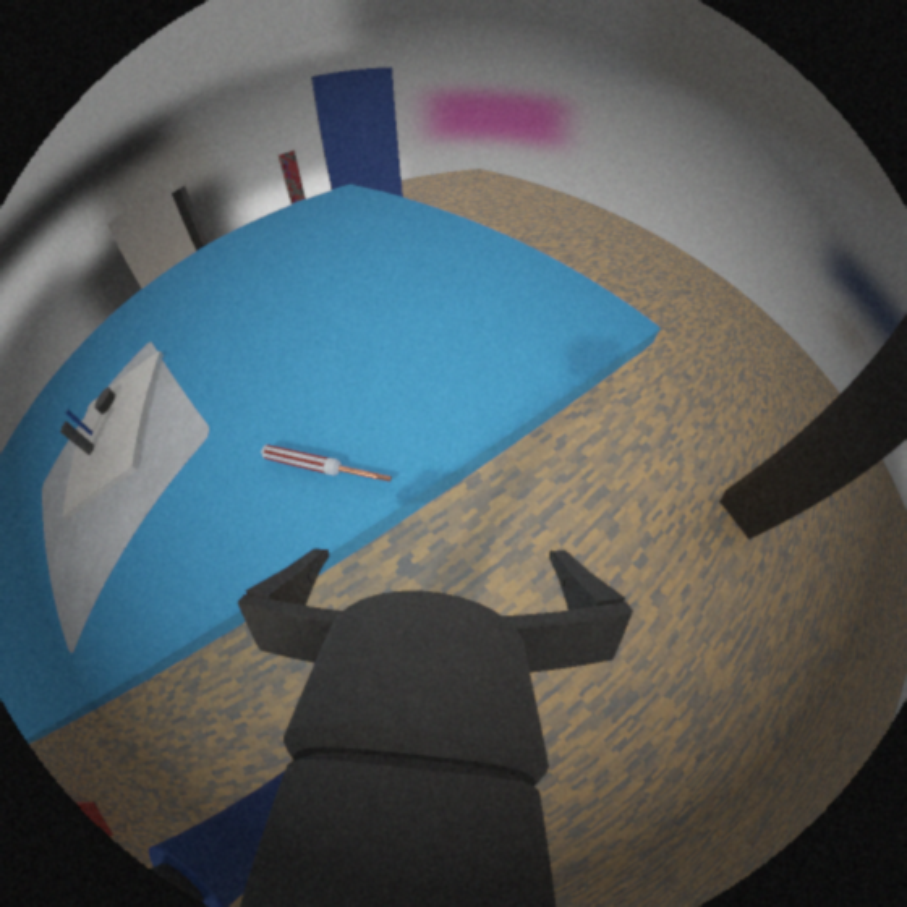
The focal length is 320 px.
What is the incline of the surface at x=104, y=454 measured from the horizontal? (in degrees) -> 0 deg
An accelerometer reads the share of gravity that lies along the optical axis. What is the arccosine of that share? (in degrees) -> 29 deg
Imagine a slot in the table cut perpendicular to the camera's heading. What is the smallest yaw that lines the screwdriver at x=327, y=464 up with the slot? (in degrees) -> 12 deg
